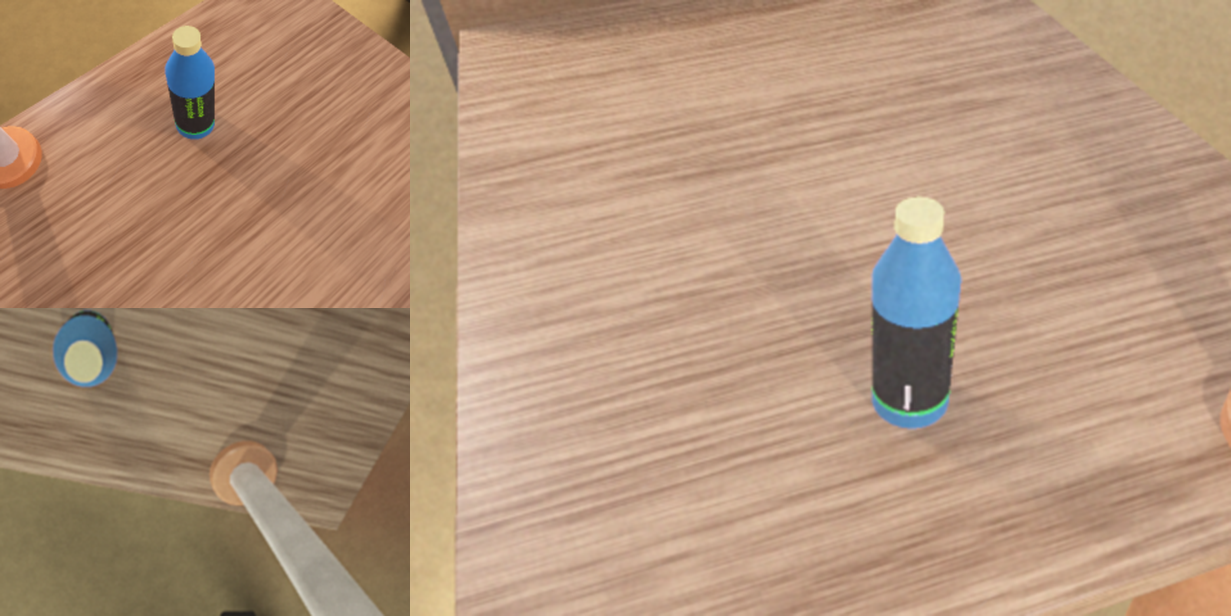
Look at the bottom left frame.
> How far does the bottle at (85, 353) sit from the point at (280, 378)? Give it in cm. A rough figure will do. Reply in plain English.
Straight-line distance, the point at (280, 378) to the bottle at (85, 353): 30 cm.
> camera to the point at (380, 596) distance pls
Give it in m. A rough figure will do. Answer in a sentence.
The z-distance from the camera to the point at (380, 596) is 1.92 m.
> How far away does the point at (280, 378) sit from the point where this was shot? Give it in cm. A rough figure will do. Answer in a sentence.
The camera sees the point at (280, 378) at a depth of 57 cm.
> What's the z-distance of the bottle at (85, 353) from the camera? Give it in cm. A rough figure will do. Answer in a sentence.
The z-distance from the camera to the bottle at (85, 353) is 33 cm.
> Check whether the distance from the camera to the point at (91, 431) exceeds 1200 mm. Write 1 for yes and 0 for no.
0
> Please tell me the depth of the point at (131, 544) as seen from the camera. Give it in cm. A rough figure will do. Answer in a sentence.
The z-distance from the camera to the point at (131, 544) is 154 cm.
